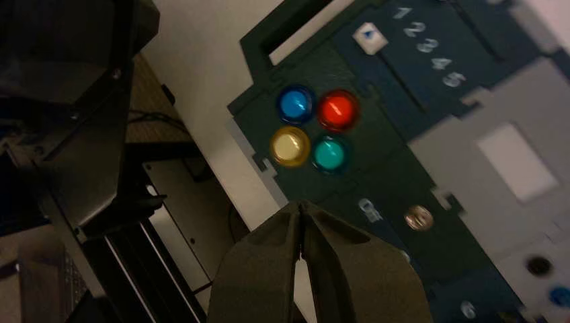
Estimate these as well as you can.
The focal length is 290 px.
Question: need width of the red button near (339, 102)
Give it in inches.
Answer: 1.1 in.

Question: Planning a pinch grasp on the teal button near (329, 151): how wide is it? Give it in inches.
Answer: 0.9 in.

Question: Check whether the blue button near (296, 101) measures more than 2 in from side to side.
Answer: No.

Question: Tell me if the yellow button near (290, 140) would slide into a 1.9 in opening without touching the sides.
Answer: Yes.

